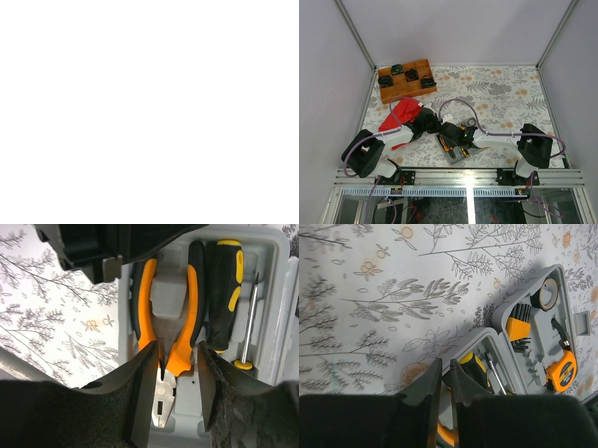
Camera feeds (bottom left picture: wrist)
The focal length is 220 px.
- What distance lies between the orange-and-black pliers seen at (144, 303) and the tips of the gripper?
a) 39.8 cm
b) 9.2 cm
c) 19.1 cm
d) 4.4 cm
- d
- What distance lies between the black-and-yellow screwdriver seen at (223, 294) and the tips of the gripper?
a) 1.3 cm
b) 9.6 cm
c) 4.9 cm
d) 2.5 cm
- c
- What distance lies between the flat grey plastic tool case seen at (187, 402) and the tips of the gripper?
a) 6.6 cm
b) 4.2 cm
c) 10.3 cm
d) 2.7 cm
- a
